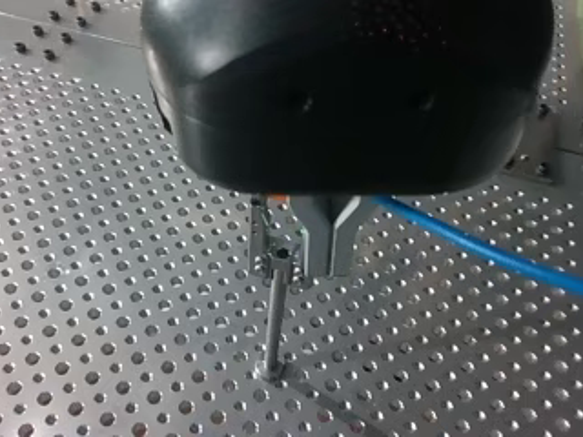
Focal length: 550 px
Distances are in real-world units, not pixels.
How much distance lies between the spot at pixel (x=494, y=345) and the spot at pixel (x=294, y=232), point to point?
Roughly 16.0 cm.

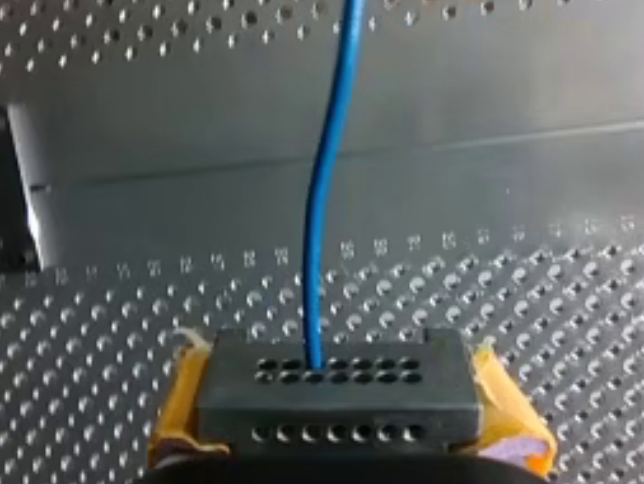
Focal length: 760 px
How much distance lies between the spot at pixel (x=304, y=197) and the spot at pixel (x=591, y=126), point to point?
Roughly 16.5 cm.

